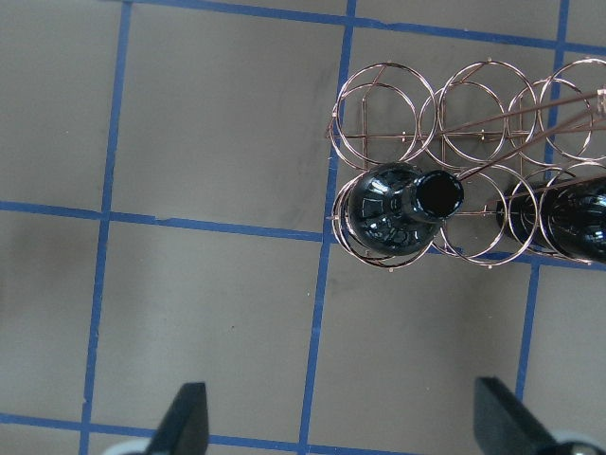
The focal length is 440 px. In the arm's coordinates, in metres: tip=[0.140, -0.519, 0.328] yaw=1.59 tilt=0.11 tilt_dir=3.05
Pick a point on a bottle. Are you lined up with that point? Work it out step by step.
Bottle: at (573, 210)
Spot straight below the gripper: (314, 285)
Error right in the picture ~ 0.200 m
Error up in the picture ~ 0.071 m
Picture right, in the arm's axes = (cos(yaw), sin(yaw)) = (cos(1.59), sin(1.59)) = (-0.019, 1.000)
Picture up, in the arm's axes = (-sin(yaw), cos(yaw)) = (-1.000, -0.019)
Move = error right * picture right + error up * picture up = 0.200 * (-0.019, 1.000) + 0.071 * (-1.000, -0.019) = (-0.075, 0.199) m
Goal = tip + move = (0.140, -0.519) + (-0.075, 0.199) = (0.065, -0.320) m
Distance to move = sqrt((-0.075)**2 + 0.199**2) = 0.213 m
Lined up (within 0.02 m)? 0.213 >= 0.02, so no
